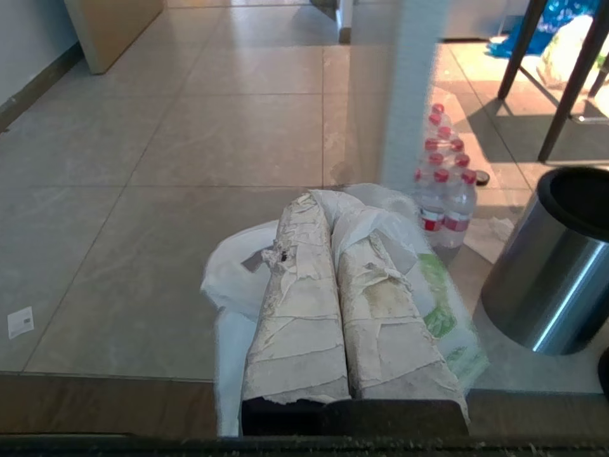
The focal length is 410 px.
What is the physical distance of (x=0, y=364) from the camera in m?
0.829

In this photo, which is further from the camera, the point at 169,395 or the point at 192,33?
the point at 192,33

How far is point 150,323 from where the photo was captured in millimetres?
901

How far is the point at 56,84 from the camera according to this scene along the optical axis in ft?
5.940

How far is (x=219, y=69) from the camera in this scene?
1.896 metres

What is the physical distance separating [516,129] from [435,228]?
723mm

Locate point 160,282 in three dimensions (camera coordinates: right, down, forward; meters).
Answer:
(-0.352, 0.130, 0.986)

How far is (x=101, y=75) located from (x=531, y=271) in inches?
75.78

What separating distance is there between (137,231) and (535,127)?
1.377m

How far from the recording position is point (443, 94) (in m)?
1.667

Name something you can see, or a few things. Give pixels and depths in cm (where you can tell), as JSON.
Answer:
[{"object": "steel bin", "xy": [576, 260], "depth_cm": 69.0}, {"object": "stool", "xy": [576, 69], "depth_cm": 112.0}, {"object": "trash bag", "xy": [240, 279]}]

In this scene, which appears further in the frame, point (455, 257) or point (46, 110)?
point (46, 110)

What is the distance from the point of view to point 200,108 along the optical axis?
162.9 centimetres

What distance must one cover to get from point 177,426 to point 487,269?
2.534 feet

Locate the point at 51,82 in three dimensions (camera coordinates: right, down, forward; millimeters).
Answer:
(-1135, -656, 1796)

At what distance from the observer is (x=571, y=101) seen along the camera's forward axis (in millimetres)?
1179

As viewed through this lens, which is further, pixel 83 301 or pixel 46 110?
pixel 46 110

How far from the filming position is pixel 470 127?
1.483m
